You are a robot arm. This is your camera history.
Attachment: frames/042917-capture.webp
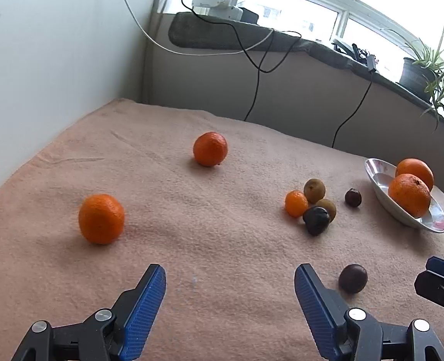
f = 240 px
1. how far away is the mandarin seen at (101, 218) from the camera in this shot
Its depth is about 150mm.
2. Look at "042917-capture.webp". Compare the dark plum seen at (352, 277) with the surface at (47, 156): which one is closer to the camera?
the dark plum seen at (352, 277)
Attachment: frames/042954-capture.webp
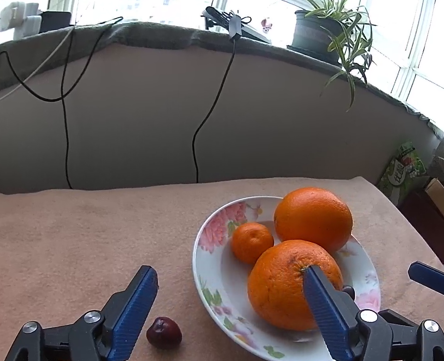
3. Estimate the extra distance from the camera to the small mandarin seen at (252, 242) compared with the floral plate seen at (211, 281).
Roughly 30mm.
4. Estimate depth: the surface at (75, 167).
364mm from the camera.
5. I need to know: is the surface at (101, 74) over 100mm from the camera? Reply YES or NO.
YES.
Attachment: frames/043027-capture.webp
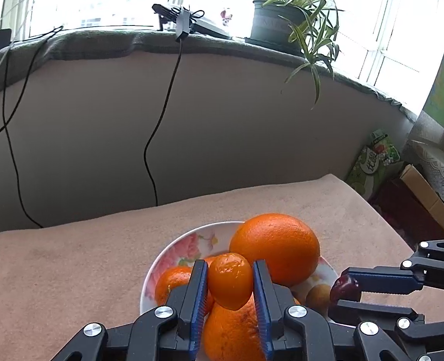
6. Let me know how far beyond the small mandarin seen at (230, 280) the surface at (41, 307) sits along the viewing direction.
by 37mm
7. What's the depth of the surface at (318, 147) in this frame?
599mm, roughly.
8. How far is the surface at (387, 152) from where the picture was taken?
Close to 640mm.
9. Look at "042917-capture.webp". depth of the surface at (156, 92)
It's roughly 545mm from the lens.
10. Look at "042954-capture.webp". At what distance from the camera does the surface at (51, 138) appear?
Roughly 320mm from the viewpoint.
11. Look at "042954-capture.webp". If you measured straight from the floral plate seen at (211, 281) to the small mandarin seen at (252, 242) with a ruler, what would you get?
About 51mm, straight-line.
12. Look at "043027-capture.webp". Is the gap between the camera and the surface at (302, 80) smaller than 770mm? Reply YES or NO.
YES.
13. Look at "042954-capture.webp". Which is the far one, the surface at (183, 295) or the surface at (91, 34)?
The surface at (91, 34) is further away.
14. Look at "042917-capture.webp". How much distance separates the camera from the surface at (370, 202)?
Around 296mm.
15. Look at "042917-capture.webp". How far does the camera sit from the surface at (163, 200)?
It's about 214mm away.
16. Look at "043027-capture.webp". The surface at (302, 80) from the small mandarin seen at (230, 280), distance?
Roughly 458mm in a straight line.
